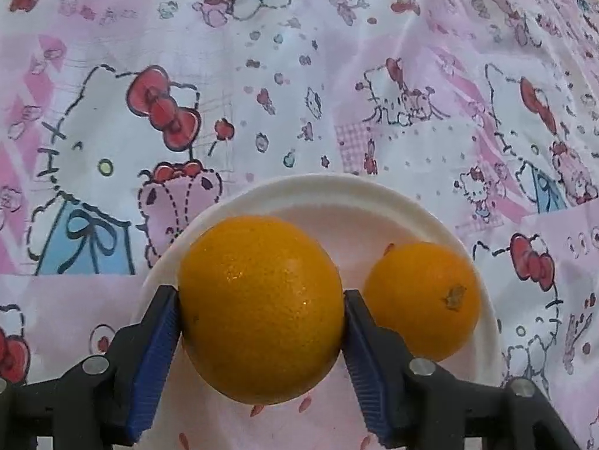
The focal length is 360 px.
the large round orange fruit @ [260, 290]_width: 0.048 metres
the large round orange fruit @ [260, 290] distance to camera: 0.094 metres
